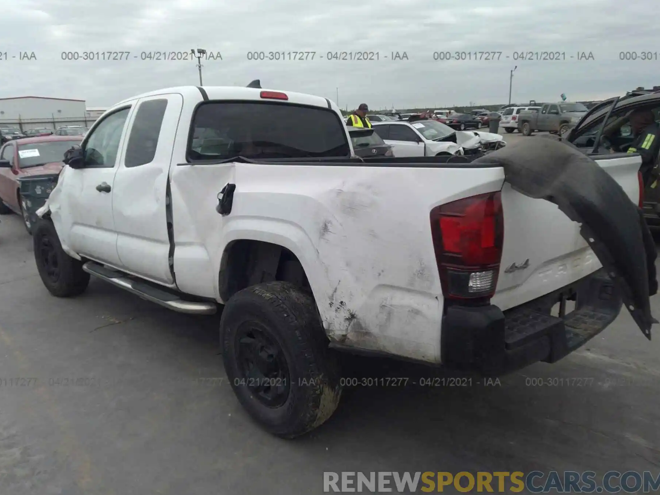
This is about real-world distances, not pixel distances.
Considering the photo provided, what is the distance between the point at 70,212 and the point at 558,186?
4.46 metres

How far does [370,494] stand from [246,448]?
0.77m

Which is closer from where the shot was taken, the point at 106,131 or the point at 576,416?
the point at 576,416

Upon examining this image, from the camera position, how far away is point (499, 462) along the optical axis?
274 centimetres

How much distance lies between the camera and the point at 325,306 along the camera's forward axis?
2.61 m

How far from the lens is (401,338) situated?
234 centimetres

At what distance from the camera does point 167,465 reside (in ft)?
9.12

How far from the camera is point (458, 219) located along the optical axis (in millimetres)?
2114

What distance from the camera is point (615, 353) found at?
3976 mm

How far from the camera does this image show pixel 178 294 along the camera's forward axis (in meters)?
3.83

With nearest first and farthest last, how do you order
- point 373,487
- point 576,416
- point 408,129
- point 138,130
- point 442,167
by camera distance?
point 442,167 < point 373,487 < point 576,416 < point 138,130 < point 408,129

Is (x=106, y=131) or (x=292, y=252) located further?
(x=106, y=131)

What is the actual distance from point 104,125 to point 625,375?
4734 millimetres

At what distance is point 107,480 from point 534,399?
8.56 ft

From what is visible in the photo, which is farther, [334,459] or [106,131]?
[106,131]

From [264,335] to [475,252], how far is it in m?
1.35

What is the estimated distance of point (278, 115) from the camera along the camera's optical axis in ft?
13.2

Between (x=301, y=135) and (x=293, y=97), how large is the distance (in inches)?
13.1

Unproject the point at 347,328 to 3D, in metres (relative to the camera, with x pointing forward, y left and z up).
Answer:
(2.53, -0.09, -0.40)

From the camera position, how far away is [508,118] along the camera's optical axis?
32260 millimetres

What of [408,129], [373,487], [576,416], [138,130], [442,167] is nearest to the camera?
[442,167]

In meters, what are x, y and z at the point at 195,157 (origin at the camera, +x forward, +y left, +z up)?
(3.57, 0.93, 0.62)

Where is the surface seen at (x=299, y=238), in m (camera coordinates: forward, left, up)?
(2.69, 0.16, 0.05)
